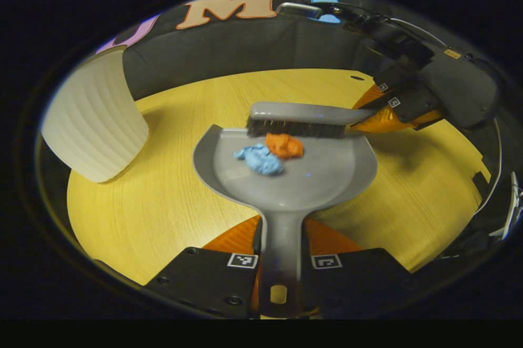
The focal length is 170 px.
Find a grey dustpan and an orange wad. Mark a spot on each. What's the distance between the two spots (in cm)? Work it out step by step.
Grey dustpan: pixel (286, 172), depth ≈ 19.5 cm
Orange wad: pixel (284, 145), depth ≈ 19.6 cm
Offset across the image ≈ 3.5 cm
Depth offset = 19.6 − 19.5 = 0.1 cm
Total distance = √(offset across the image² + depth offset²) = √(3.5² + 0.1²) = 3.5 cm
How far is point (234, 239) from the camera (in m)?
0.10
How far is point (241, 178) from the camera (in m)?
0.18
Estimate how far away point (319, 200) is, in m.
0.17
